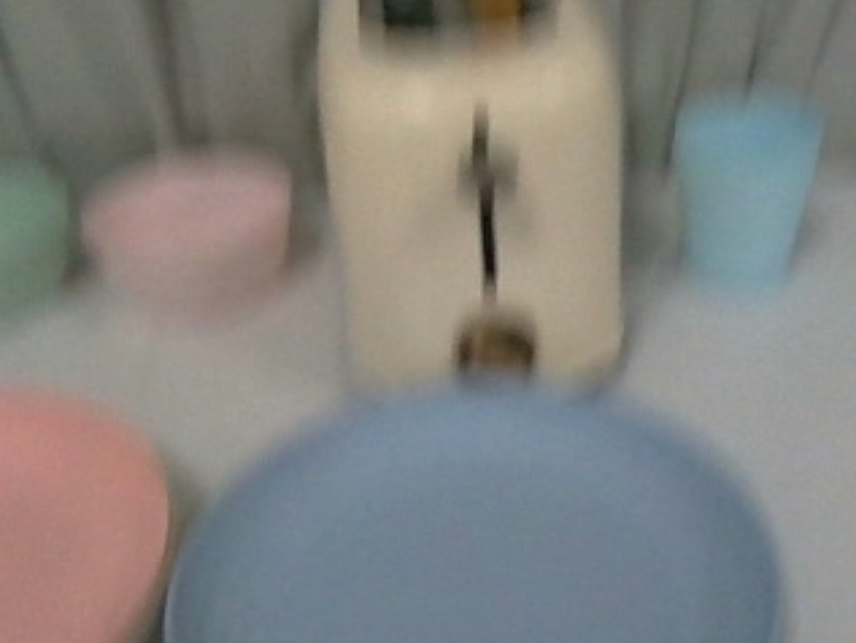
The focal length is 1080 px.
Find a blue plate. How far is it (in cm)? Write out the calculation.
Position in the image: (479, 609)
Opposite edges: (166, 611), (781, 611)
Span in the image = 781 - 166 = 615 px
Physical span ~ 22.5 cm
Depth = focal length * physical span / span in the image = 1080 * 22.5 / 615 = 39.5 cm
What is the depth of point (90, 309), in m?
0.616
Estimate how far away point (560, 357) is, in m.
0.499
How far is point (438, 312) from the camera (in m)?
0.475
